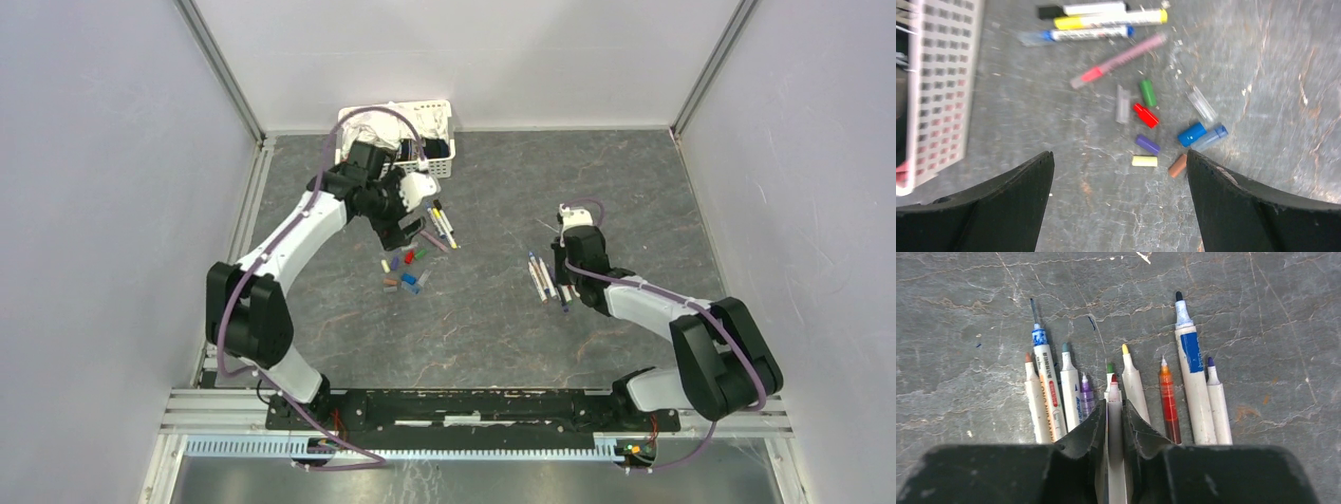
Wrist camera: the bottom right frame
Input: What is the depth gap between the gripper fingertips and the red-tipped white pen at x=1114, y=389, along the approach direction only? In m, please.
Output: 0.01
